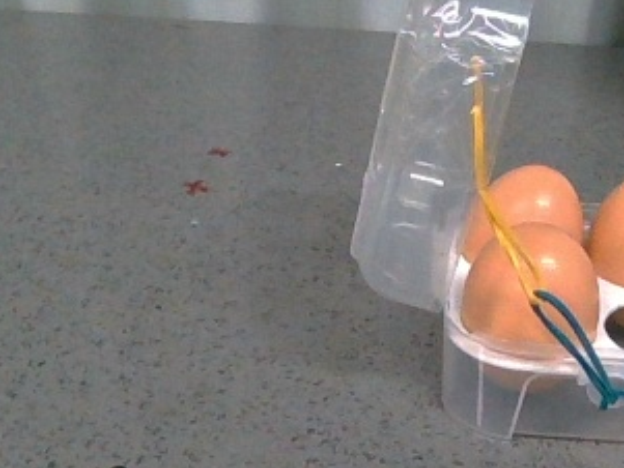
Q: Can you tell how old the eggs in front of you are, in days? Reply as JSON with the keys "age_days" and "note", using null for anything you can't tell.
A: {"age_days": null, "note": "I can't tell how old the eggs are from the photo."}
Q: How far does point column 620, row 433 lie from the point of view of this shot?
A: 237mm
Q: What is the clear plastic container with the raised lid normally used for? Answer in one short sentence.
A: It is normally used for storing and carrying eggs.
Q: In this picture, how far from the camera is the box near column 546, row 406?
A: 235mm
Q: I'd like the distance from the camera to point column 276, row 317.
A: 307mm
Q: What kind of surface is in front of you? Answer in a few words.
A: A grey speckled countertop.
